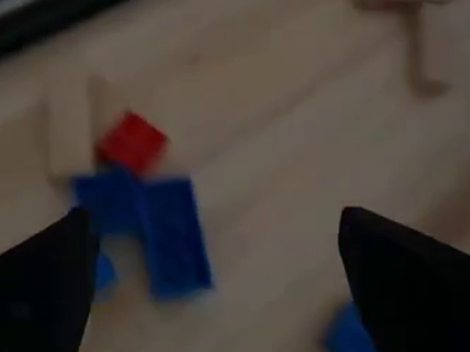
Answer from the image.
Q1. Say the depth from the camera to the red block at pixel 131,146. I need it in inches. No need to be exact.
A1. 11 inches

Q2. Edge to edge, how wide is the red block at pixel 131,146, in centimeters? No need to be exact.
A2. 3 centimeters

